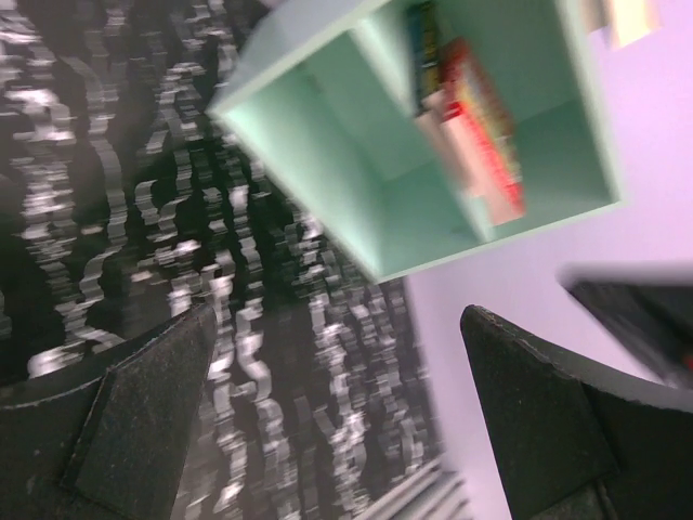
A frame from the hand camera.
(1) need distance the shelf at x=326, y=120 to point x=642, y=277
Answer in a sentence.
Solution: The distance from the shelf at x=326, y=120 to point x=642, y=277 is 50.2 centimeters.
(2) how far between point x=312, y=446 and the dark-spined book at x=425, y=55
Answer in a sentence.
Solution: Point x=312, y=446 and the dark-spined book at x=425, y=55 sit about 43.1 centimeters from each other.
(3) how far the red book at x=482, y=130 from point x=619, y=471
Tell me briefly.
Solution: Straight-line distance, the red book at x=482, y=130 to point x=619, y=471: 38.4 centimeters.
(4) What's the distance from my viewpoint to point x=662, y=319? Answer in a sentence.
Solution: The range from the camera to point x=662, y=319 is 23.4 centimeters.
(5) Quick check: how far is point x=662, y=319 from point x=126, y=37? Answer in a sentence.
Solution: The straight-line distance between point x=662, y=319 and point x=126, y=37 is 47.7 centimeters.
